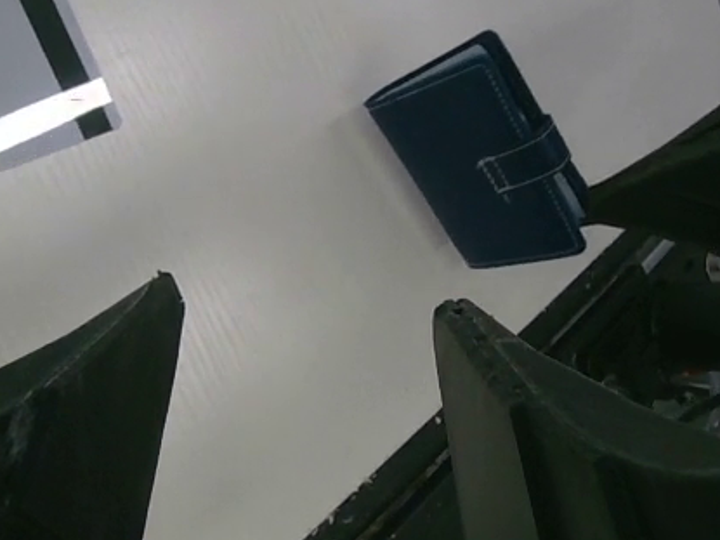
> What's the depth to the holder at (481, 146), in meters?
~0.307 m
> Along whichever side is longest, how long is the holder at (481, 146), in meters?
~0.110 m
